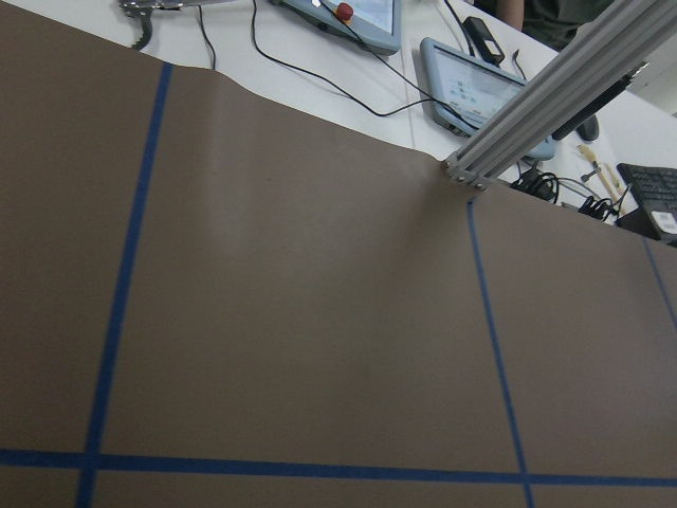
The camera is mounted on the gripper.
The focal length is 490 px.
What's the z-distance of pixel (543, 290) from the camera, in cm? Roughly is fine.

65 cm

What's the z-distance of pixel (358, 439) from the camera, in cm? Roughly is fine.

43 cm

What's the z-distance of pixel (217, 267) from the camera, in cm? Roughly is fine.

44 cm

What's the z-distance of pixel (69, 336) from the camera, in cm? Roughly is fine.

36 cm

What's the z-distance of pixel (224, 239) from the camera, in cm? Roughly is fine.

46 cm

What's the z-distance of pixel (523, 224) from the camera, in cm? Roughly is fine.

70 cm

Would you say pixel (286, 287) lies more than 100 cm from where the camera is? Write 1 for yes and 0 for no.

0

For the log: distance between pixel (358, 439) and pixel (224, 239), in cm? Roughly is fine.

22 cm

